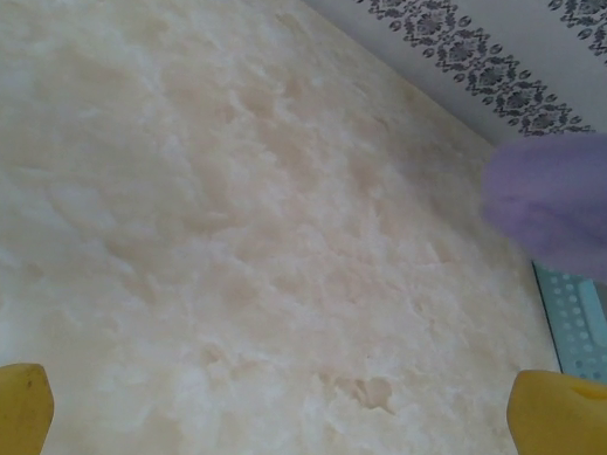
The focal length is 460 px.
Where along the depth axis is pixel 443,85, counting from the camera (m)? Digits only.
0.64
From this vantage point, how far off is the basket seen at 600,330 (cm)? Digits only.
53
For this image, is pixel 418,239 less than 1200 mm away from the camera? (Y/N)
Y
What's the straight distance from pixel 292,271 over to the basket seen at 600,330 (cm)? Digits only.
38
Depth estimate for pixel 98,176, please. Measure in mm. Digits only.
305
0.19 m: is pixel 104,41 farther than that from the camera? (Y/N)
Y
